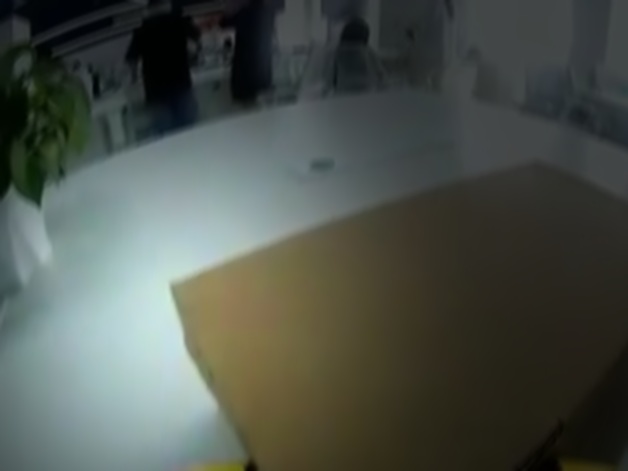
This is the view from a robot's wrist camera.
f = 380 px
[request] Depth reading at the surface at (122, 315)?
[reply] The camera sees the surface at (122, 315) at a depth of 308 millimetres.
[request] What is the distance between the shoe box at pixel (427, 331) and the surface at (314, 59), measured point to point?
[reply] Straight-line distance, the shoe box at pixel (427, 331) to the surface at (314, 59): 2722 millimetres.
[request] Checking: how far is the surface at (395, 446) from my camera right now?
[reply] Relative to the camera, the surface at (395, 446) sits at a depth of 86 millimetres.
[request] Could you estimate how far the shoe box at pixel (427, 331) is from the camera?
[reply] The shoe box at pixel (427, 331) appears at a camera distance of 125 millimetres.
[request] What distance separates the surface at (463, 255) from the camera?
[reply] The surface at (463, 255) lies at roughly 168 millimetres from the camera.
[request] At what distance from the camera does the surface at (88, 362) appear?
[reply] The distance between the lens and the surface at (88, 362) is 262 millimetres.
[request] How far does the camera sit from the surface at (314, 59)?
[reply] Looking through the camera, the surface at (314, 59) is about 2513 millimetres away.
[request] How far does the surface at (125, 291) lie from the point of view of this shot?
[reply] The surface at (125, 291) lies at roughly 339 millimetres from the camera.
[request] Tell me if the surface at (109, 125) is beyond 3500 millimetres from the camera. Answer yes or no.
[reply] No
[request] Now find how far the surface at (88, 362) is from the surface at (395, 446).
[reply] Straight-line distance, the surface at (395, 446) to the surface at (88, 362): 281 millimetres.
